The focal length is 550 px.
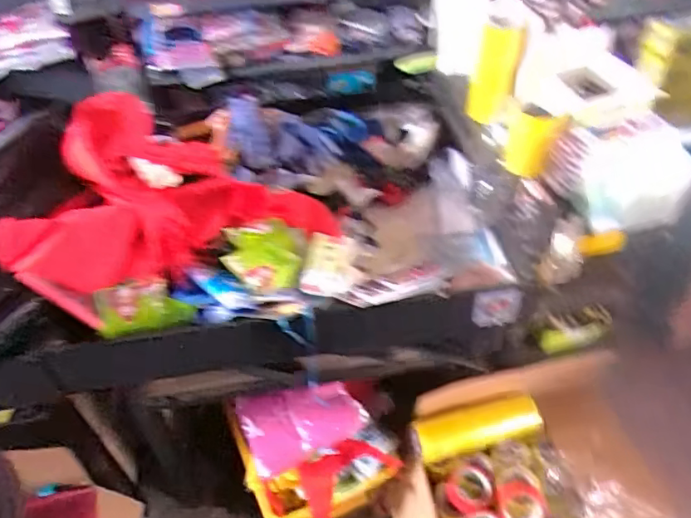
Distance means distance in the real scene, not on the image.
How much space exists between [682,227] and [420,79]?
110.8 centimetres

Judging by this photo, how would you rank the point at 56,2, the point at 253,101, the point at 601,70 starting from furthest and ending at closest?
the point at 56,2
the point at 253,101
the point at 601,70

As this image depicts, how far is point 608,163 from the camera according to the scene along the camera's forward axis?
1.021 metres

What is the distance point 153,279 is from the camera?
106.6cm

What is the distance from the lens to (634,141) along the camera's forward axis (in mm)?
1029

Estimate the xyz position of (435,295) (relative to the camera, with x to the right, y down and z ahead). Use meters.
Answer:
(0.170, 0.068, 1.041)

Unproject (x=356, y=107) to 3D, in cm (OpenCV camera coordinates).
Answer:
(3.4, -46.6, 169.7)

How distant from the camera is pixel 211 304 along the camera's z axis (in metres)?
1.064

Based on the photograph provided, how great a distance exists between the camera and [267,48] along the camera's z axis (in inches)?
98.41

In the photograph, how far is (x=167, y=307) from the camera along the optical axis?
1073 millimetres

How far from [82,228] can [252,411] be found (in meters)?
0.603

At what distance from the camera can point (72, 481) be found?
135.7 cm

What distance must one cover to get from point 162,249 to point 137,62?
1695 mm

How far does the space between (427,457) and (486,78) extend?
933mm

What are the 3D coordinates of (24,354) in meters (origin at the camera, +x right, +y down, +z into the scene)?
(-0.603, 0.179, 1.037)

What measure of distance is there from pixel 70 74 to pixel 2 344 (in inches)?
68.10

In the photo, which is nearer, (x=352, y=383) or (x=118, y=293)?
(x=118, y=293)

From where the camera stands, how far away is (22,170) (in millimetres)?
1429

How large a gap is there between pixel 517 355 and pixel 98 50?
219.2 centimetres

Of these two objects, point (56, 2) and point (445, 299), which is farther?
point (56, 2)

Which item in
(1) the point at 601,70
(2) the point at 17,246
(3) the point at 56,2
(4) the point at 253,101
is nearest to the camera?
(2) the point at 17,246

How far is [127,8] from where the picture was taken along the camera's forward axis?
237.5 centimetres
